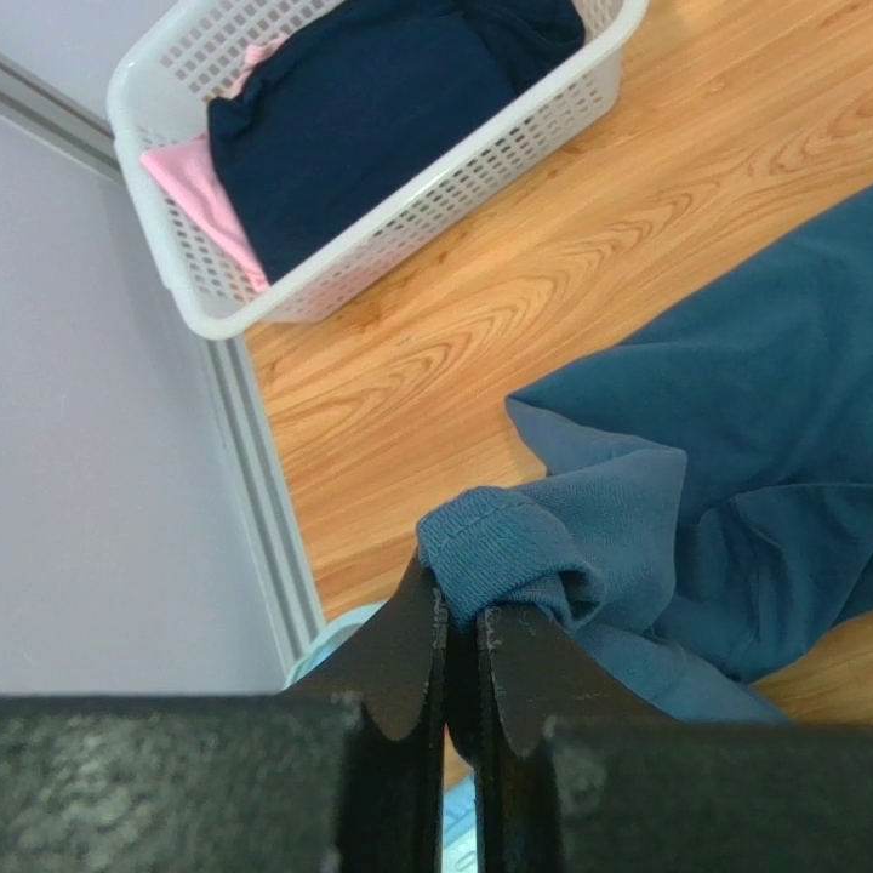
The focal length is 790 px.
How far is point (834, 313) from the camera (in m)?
0.434
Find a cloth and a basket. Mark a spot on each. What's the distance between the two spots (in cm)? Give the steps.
Cloth: at (730, 519), depth ≈ 43.8 cm
Basket: at (181, 64), depth ≈ 59.4 cm
Offset in the image plane ≈ 49.2 cm
Depth offset = 59.4 - 43.8 = 15.6 cm
Straight-line distance = sqrt(offset in the image plane^2 + depth offset^2) = sqrt(49.2^2 + 15.6^2) = 51.6 cm
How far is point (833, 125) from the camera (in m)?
0.469
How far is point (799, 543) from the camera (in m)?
0.420
